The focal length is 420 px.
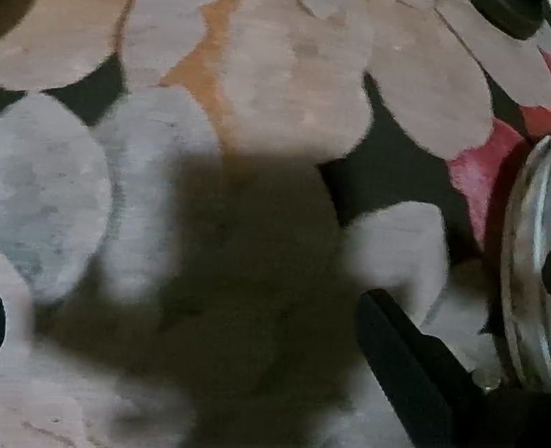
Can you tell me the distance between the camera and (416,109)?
246mm

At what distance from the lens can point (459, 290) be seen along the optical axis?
230mm

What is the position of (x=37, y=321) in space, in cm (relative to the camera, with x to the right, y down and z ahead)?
(-10.3, 4.6, 16.3)

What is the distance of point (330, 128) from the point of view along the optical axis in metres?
0.223

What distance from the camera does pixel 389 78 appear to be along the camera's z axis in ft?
0.802

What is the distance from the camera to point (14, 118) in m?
0.174

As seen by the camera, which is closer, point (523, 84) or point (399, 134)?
point (399, 134)

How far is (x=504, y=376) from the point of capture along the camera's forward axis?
0.759ft

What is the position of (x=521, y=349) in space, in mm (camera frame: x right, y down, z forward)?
(140, 72, 199)

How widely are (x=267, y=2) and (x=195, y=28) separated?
51mm

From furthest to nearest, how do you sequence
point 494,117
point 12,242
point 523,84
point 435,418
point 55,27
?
point 523,84 > point 494,117 > point 55,27 > point 12,242 > point 435,418

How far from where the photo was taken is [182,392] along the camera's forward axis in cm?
17.7

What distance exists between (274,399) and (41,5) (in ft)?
0.801

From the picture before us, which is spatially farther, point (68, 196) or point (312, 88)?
point (312, 88)

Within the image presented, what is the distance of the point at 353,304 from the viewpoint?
0.684ft

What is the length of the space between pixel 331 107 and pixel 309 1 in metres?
0.077

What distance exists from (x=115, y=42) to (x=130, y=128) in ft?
0.174

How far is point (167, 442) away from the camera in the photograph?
0.559 ft

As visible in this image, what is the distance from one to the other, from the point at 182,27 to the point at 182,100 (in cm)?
4.7

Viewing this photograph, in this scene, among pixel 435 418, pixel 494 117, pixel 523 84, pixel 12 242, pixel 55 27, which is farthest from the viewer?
pixel 523 84

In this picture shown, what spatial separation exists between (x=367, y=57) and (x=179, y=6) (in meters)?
0.118

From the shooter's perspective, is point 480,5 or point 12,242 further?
point 480,5

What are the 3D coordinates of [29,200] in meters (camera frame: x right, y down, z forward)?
(-0.113, -0.009, 0.170)
